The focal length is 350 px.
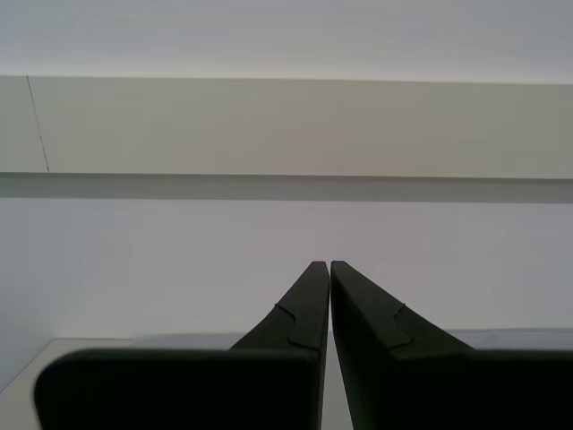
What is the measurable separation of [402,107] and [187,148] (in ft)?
0.927

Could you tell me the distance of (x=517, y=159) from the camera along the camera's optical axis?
47.3 cm

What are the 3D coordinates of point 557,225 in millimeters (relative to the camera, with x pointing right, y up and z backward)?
(423, -12, -560)

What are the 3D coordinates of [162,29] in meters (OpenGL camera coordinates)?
(-0.163, 0.234, -0.432)

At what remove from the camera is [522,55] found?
45.0 centimetres

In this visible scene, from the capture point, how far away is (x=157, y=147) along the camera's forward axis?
461 millimetres

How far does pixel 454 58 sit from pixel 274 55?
0.231m

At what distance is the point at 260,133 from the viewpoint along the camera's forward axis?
17.94 inches

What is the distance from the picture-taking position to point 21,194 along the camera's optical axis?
52.4 cm

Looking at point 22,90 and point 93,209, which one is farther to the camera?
point 93,209

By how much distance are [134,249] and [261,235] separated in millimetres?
205

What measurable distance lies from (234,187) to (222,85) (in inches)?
5.92

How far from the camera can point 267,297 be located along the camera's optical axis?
59.3cm

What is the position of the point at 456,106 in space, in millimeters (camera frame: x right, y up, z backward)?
(207, 143, -448)

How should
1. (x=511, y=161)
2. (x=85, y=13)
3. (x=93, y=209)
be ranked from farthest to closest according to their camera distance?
(x=93, y=209)
(x=511, y=161)
(x=85, y=13)

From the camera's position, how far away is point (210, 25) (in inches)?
16.99

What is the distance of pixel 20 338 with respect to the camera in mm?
611

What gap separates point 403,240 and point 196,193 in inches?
13.05

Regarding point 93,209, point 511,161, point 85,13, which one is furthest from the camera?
point 93,209

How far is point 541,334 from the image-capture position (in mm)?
608

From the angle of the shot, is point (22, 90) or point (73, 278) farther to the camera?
point (73, 278)

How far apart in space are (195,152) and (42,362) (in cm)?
43.3

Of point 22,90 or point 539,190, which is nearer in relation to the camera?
point 22,90
